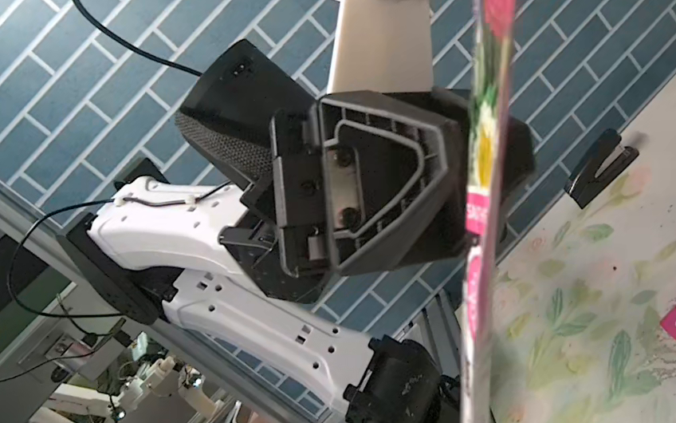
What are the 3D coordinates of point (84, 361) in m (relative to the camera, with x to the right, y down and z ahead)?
(-0.388, 0.217, 1.014)

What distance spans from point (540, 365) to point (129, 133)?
0.591 m

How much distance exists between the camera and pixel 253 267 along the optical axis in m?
0.396

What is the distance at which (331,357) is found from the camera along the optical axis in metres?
0.524

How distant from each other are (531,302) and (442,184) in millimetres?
515

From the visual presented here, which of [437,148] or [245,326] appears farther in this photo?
[245,326]

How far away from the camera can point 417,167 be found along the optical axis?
7.46 inches

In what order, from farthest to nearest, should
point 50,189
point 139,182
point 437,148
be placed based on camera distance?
1. point 50,189
2. point 139,182
3. point 437,148

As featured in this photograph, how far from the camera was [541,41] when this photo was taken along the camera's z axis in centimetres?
73.1

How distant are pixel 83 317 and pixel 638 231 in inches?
34.65

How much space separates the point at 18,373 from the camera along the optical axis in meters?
0.984

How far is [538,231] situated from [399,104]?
58.6cm

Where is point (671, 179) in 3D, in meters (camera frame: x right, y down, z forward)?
(0.384, -0.032, 0.552)

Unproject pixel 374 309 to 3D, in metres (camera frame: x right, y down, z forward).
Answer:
(0.067, 0.139, 0.864)

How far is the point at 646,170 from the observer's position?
60.0 centimetres

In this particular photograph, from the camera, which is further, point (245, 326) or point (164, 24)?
point (164, 24)

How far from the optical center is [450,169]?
0.174 metres

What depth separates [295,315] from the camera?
544mm

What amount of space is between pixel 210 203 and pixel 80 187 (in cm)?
40.5

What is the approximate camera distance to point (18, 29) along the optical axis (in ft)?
2.447

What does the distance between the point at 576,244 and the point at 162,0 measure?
0.601 m

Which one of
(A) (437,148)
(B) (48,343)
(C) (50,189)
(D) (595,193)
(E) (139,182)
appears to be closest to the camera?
(A) (437,148)
